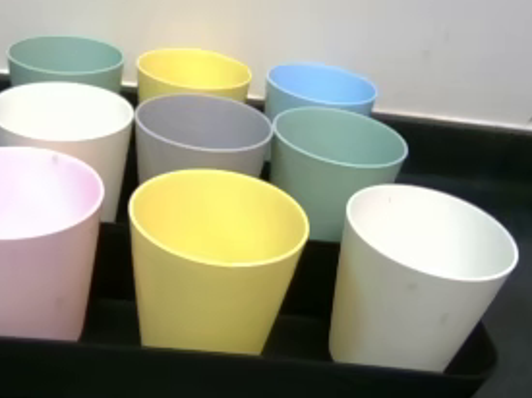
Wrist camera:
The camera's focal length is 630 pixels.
Query: What's the actual width across the yellow cup at (221,225) in m? Leave out the unit.
Result: 0.067
Query: Would the white cup at (428,250) go between two walls 0.04 m apart? (Y/N)
Result: N.
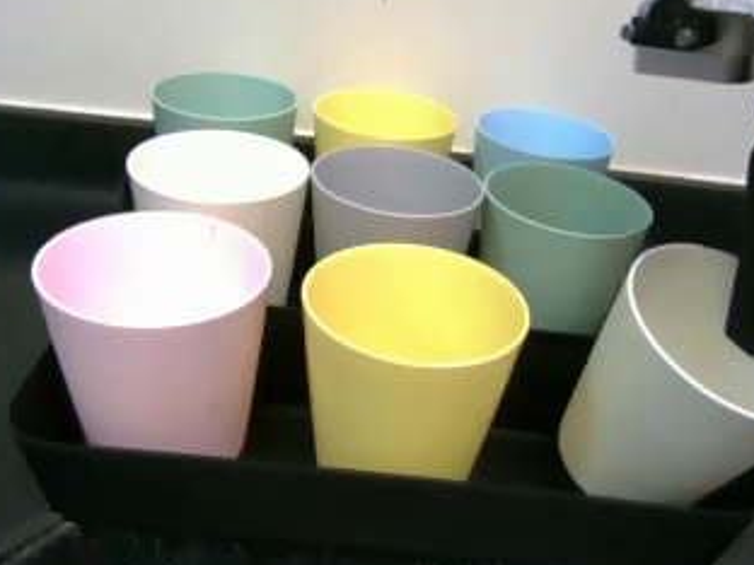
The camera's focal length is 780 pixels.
Query: What's the actual width across the pink cup at (151,276) in m? Leave out the unit.
Result: 0.066
